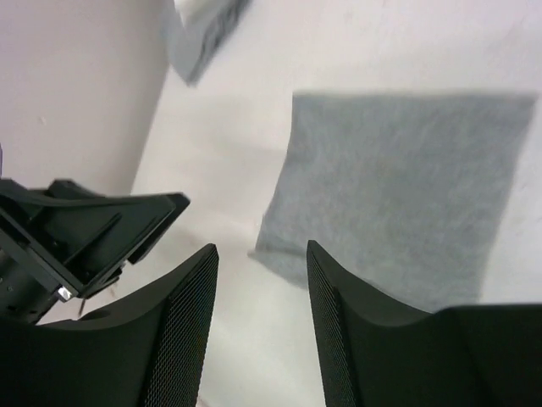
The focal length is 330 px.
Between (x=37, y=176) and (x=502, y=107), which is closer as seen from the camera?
(x=502, y=107)

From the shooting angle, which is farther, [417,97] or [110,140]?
[110,140]

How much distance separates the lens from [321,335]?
0.11m

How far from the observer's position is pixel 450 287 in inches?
9.72

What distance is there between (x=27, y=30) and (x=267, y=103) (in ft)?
1.50

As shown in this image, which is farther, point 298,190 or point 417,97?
point 298,190

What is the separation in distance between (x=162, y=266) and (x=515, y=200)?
468 mm

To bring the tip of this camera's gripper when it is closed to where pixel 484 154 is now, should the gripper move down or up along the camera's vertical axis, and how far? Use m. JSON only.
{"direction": "up", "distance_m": 0.058}

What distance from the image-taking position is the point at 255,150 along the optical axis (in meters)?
0.43

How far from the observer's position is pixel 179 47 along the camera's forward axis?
1.886 feet

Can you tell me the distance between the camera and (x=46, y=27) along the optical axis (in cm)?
57.5

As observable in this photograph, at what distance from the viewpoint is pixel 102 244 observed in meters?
0.23

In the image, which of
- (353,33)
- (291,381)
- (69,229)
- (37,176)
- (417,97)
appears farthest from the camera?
(37,176)

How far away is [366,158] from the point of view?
317 mm

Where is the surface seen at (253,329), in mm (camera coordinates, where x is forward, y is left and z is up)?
(372, 21, -137)

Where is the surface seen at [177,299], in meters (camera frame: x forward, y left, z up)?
(0.090, 0.026, -0.025)

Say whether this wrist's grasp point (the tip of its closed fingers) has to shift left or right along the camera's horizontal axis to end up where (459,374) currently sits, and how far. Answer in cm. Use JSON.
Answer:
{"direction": "right", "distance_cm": 2.4}

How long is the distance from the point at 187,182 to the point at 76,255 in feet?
1.03

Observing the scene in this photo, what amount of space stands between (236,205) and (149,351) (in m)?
0.37

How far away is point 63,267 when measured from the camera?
8.51 inches

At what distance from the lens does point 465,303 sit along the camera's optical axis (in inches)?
9.35

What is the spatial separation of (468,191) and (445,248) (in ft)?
0.15

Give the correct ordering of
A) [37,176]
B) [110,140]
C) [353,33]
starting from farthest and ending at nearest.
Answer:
[110,140] > [37,176] > [353,33]

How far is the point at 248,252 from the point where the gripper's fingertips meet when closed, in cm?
25.6

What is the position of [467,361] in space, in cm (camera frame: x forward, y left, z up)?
(3.2, -1.9, -1.5)

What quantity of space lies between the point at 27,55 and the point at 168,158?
0.29 meters

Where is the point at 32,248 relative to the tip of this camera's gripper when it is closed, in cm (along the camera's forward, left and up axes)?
(6.5, 15.1, -0.8)
